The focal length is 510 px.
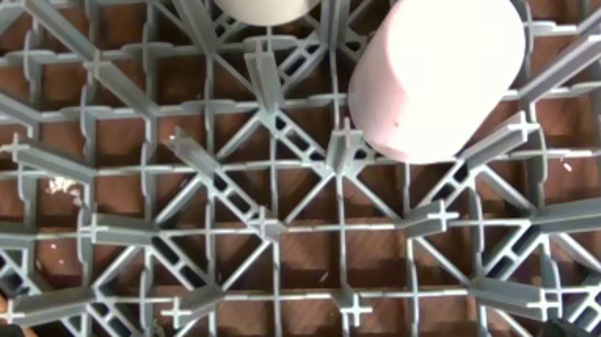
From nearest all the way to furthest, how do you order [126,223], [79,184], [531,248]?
[126,223], [531,248], [79,184]

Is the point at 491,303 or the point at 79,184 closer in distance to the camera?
the point at 491,303

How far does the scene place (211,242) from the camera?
291 millimetres

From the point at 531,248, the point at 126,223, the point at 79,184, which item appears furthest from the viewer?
the point at 79,184

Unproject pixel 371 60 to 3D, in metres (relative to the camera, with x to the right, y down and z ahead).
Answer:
(0.032, -0.049, 0.237)

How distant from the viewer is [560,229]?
273 millimetres

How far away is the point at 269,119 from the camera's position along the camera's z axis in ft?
0.98

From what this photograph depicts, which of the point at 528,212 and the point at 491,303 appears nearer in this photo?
the point at 491,303

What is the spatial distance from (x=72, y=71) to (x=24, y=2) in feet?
0.22

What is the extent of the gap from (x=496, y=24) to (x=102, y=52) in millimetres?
230

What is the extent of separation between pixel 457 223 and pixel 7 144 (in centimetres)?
27.8

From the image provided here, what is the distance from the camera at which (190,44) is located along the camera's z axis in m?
0.32

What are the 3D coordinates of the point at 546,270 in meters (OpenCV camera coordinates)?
(0.136, 0.056, 0.286)

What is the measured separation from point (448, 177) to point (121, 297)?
0.657 ft

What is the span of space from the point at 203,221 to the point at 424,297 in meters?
0.14

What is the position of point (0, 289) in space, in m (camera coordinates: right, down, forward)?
(-0.179, 0.072, 0.291)

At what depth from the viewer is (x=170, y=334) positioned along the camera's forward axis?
0.29 metres

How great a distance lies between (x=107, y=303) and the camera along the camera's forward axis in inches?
11.17

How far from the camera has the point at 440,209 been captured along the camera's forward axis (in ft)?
0.85

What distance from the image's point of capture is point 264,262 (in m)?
0.29

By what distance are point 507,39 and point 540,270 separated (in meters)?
0.15

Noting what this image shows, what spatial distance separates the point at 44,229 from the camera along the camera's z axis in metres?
0.30

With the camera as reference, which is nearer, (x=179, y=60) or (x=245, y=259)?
(x=245, y=259)
